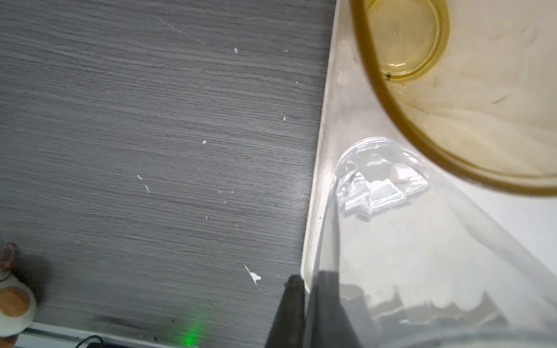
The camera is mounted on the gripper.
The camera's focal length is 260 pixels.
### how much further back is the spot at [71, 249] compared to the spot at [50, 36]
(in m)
Approximately 0.077 m

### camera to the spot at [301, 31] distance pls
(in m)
Approximately 0.171 m

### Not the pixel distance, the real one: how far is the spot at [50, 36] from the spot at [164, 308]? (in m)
Approximately 0.243 m

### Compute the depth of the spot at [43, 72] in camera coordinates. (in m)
Approximately 0.218 m

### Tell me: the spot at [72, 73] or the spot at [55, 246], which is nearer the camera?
The spot at [72, 73]

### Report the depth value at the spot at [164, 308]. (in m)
Approximately 0.291 m

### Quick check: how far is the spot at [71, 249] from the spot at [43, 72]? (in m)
Approximately 0.154 m

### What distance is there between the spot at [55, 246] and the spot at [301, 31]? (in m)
Approximately 0.296 m

